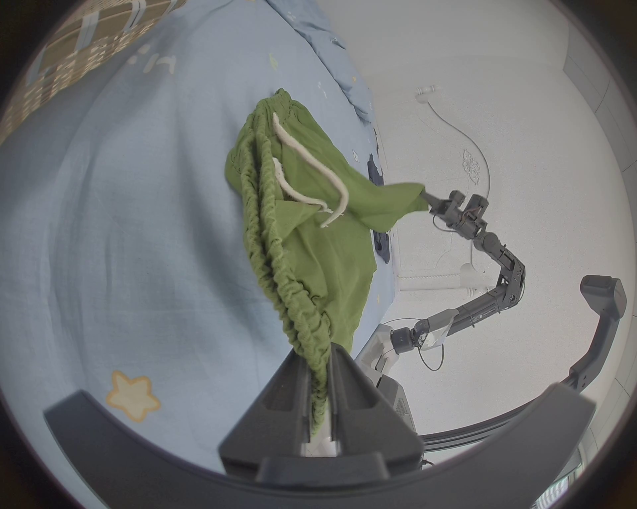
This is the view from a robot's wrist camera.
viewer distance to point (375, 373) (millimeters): 316
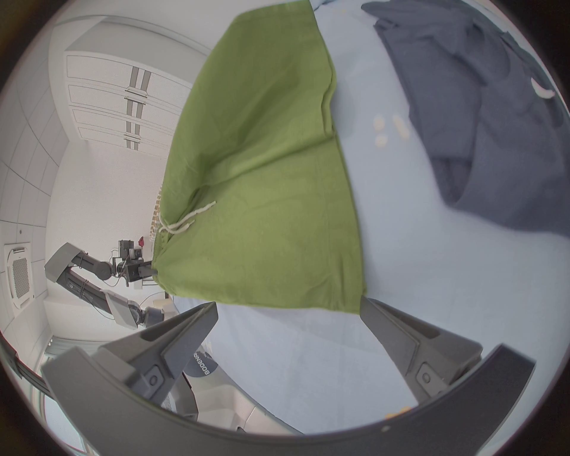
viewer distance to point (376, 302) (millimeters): 75
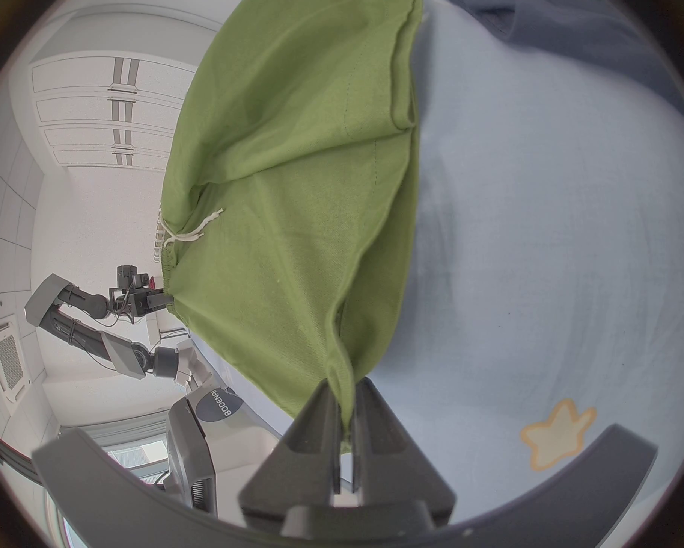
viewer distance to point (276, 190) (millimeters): 128
